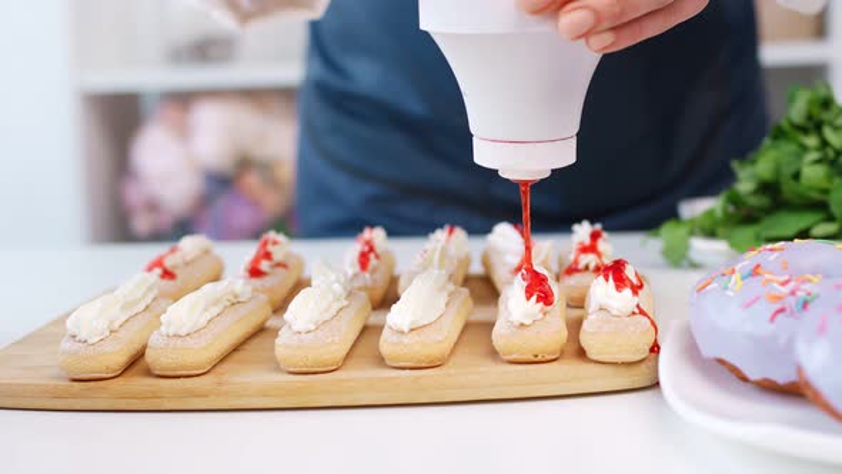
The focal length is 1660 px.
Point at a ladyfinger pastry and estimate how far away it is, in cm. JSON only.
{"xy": [206, 327], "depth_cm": 60.7}
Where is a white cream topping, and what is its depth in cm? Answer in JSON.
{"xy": [113, 309], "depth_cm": 61.4}
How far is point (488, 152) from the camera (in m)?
0.566
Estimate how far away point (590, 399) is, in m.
0.578
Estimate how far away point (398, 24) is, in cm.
84.1
